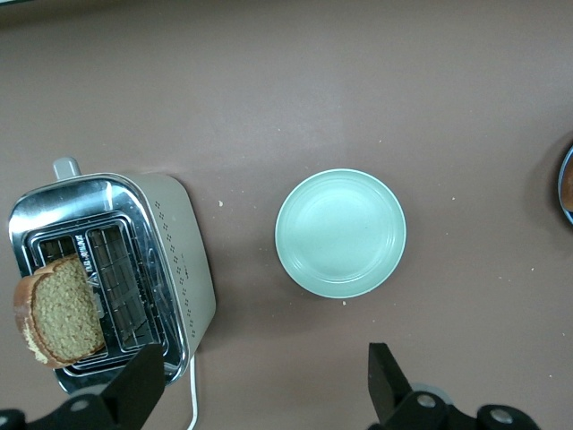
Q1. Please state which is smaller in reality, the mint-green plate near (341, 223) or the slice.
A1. the slice

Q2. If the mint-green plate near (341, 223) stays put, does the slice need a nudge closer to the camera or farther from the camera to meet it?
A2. farther

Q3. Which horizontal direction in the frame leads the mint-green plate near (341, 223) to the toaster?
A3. left

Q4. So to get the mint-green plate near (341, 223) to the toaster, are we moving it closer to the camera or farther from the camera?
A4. closer

